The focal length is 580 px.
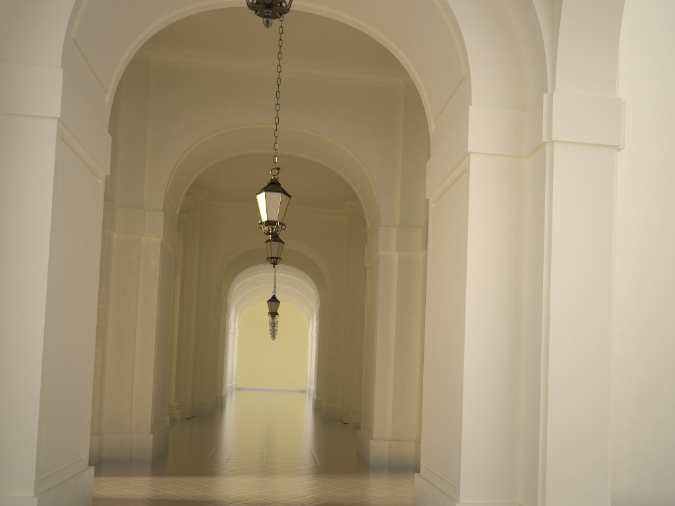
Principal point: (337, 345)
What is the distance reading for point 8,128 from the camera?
483 centimetres

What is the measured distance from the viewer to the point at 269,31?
28.5 ft

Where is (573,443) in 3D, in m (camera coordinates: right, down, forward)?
(1.98, 0.83, 4.84)

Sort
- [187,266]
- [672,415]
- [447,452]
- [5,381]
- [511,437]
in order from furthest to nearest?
[187,266]
[672,415]
[447,452]
[511,437]
[5,381]

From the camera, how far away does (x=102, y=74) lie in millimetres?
5862

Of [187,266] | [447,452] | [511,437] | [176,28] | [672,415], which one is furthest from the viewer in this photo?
[187,266]

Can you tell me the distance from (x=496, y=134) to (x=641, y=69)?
319 centimetres

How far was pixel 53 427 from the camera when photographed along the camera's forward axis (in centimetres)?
509

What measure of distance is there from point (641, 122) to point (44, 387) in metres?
7.17

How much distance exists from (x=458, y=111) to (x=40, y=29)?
380 cm

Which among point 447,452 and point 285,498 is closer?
point 447,452

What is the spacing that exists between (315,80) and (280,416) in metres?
11.4

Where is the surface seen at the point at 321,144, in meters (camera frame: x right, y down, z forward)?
(-0.29, -3.54, 10.20)

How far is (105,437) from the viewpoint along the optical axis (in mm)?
8992

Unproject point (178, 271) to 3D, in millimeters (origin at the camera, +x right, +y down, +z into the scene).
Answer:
(-4382, -2045, 15955)

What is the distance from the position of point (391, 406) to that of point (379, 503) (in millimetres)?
2970

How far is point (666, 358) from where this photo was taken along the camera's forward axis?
22.6 feet

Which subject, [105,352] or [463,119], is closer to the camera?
[463,119]

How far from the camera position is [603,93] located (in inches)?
197

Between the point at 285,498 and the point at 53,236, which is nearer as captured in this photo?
the point at 53,236

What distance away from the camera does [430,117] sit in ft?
21.6

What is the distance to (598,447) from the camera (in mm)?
4864

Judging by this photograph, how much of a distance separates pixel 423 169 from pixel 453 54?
4194 millimetres
